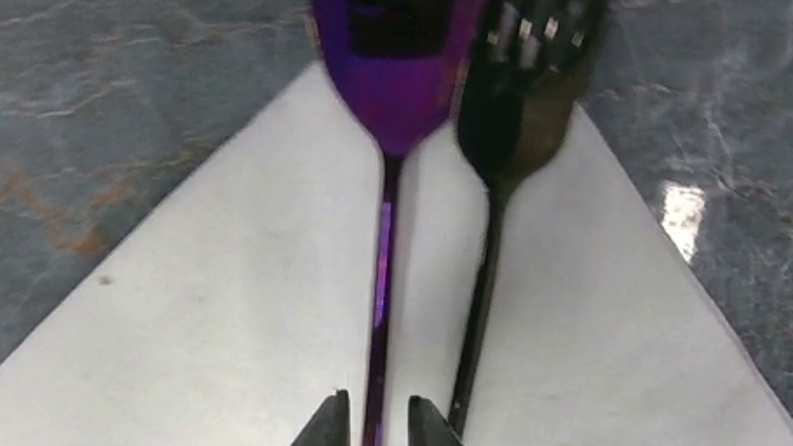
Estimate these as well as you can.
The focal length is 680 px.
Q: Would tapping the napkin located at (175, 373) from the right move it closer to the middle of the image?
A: No.
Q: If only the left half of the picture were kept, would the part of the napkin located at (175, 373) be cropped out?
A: No.
